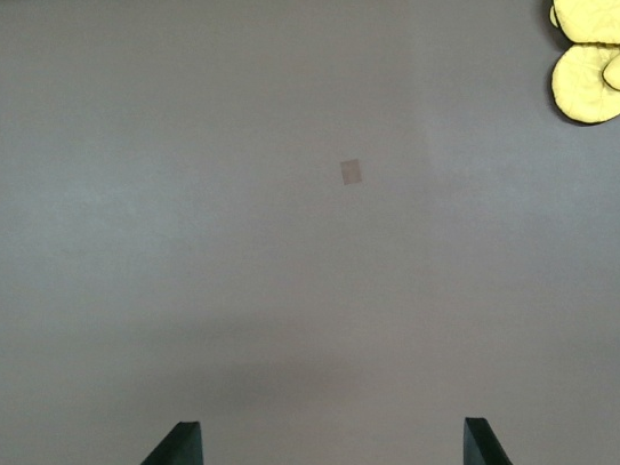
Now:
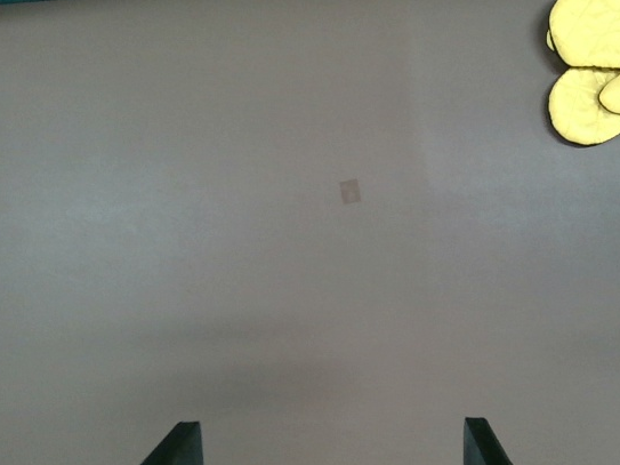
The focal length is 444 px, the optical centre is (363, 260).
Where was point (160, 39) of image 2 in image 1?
[158, 18]
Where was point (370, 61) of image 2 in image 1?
[371, 39]
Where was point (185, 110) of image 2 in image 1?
[184, 90]
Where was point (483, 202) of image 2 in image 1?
[485, 182]
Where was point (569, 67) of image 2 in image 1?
[573, 44]
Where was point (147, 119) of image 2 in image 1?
[146, 99]
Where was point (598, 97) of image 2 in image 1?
[603, 74]
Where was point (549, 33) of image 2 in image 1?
[553, 9]
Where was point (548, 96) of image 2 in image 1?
[551, 73]
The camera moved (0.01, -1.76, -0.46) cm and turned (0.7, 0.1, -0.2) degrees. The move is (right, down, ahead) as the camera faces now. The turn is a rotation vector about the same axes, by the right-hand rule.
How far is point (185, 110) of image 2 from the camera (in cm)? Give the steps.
In image 1: (184, 90)
Lens distortion: small
With the camera's turn undone = (184, 90) rotated by (-0.7, -0.1, 0.2) degrees = (185, 95)
Shift in y = 95 − 110 = -15 px
Pixels from centre = 95 − 260 = -165 px
Depth = (focal length × move down − pixels from centre × move ahead) / shift = (444 × (-1.76) − (-165) × (-0.46)) / (-15) = (-781.44 − 75.9) / (-15) = -857.34 / (-15) = 57.2 cm
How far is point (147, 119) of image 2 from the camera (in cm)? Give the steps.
In image 1: (146, 99)
Lens distortion: small
With the camera's turn undone = (146, 99) rotated by (-0.7, -0.1, 0.2) degrees = (147, 104)
Shift in y = 104 − 119 = -15 px
Pixels from centre = 104 − 260 = -156 px
Depth = (focal length × move down − pixels from centre × move ahead) / shift = (444 × (-1.76) − (-156) × (-0.46)) / (-15) = (-781.44 − 71.76) / (-15) = -853.2 / (-15) = 56.9 cm
